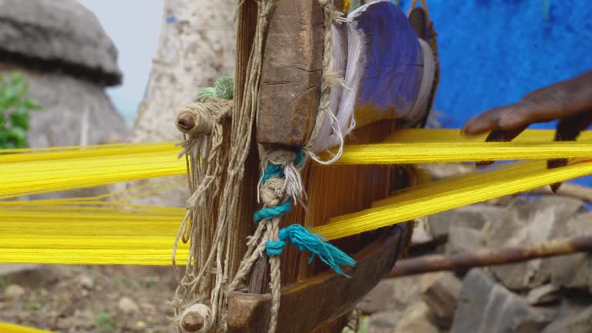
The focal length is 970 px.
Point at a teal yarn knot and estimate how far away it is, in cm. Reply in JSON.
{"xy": [310, 247], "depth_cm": 65.4}
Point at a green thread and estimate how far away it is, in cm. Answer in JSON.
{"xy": [218, 89], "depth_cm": 68.7}
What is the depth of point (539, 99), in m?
0.78
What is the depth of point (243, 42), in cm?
65.4
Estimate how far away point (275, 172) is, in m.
0.65
